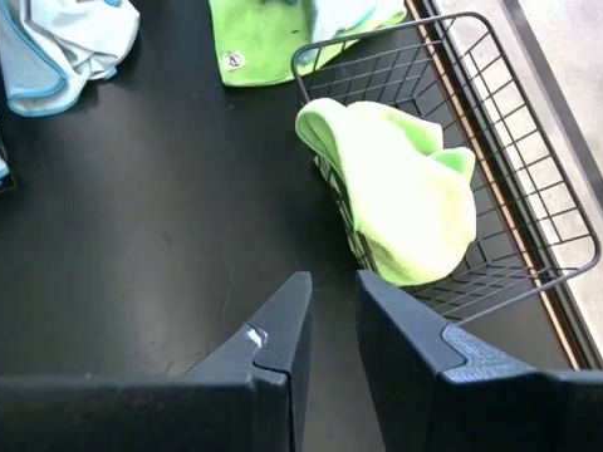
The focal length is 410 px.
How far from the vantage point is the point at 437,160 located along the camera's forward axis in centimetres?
46.8

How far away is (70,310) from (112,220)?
0.099 metres

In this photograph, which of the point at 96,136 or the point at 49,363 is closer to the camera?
the point at 49,363

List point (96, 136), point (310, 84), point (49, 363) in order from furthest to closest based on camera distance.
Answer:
point (310, 84), point (96, 136), point (49, 363)

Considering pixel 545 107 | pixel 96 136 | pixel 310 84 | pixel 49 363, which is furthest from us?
pixel 545 107

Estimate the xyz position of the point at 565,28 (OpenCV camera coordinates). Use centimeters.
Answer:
(118.5, -88.6, 179.9)

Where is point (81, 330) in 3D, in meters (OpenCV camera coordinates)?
(-0.218, 0.104, 0.403)

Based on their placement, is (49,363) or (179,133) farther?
(179,133)

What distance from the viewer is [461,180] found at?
0.397 metres

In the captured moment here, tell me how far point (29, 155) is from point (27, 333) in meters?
0.187

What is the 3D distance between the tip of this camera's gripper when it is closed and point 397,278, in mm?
309

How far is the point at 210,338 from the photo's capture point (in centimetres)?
42.1

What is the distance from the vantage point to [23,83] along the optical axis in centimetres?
42.7

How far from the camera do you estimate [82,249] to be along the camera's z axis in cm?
42.0

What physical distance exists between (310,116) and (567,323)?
40.9cm

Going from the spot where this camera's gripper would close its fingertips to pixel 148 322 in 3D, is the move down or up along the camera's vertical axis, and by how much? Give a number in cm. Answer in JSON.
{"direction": "down", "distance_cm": 8.0}

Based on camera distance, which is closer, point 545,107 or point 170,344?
point 170,344

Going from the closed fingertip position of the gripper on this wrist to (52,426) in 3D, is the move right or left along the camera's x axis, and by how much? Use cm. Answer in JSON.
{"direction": "left", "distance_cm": 3.2}

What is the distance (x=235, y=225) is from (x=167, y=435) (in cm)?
42.2

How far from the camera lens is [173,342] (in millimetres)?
415

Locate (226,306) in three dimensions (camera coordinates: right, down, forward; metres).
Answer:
(-0.079, 0.085, 0.431)

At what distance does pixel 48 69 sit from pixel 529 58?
1874 mm

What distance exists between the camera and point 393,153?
366 millimetres

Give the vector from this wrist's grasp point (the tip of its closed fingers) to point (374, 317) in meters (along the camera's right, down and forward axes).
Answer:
(0.004, 0.001, -0.024)

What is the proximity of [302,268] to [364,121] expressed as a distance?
175 mm

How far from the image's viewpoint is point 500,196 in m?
0.513

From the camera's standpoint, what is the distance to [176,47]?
0.493 metres
